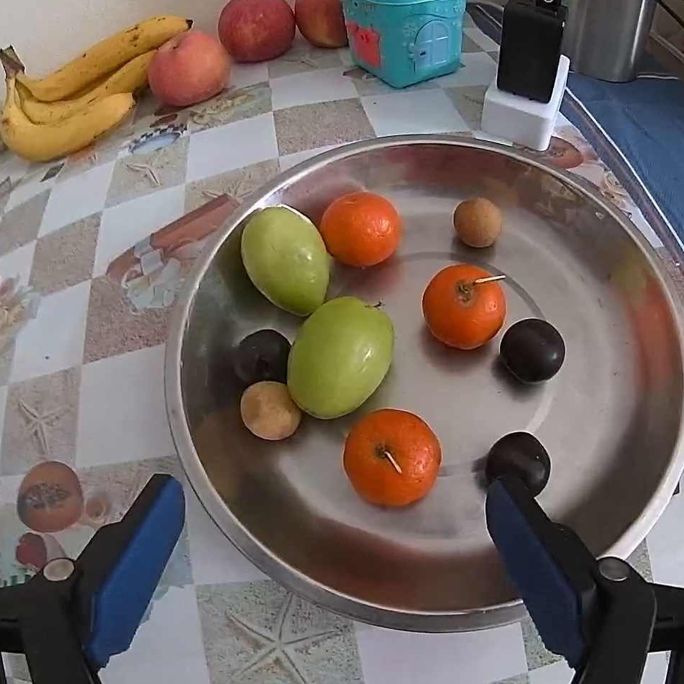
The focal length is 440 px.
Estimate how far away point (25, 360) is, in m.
0.236
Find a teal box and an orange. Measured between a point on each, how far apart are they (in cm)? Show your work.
Teal box: pixel (403, 13), depth ≈ 22.8 cm
Orange: pixel (360, 227), depth ≈ 19.8 cm
Difference in the image plane ≈ 18.0 cm
Depth difference = 22.8 - 19.8 = 3.0 cm
Total distance = sqrt(difference in the image plane^2 + depth difference^2) = sqrt(18.0^2 + 3.0^2) = 18.2 cm
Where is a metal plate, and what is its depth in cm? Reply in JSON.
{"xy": [614, 421], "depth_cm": 16.8}
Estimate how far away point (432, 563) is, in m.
0.156
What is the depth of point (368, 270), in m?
0.223
